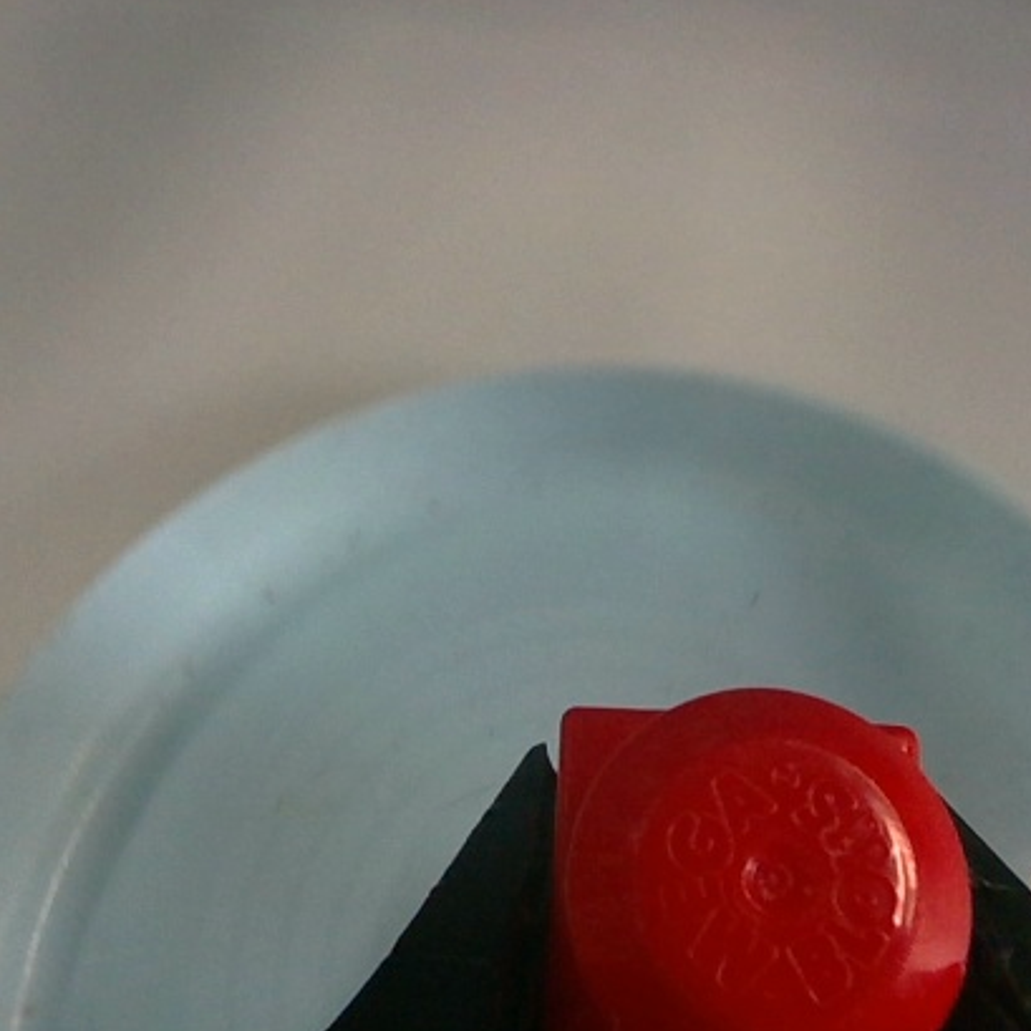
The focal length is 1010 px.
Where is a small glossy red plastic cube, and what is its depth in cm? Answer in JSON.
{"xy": [762, 893], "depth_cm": 6.8}
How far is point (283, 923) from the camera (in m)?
0.155
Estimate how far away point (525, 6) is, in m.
0.278
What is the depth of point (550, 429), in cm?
18.5
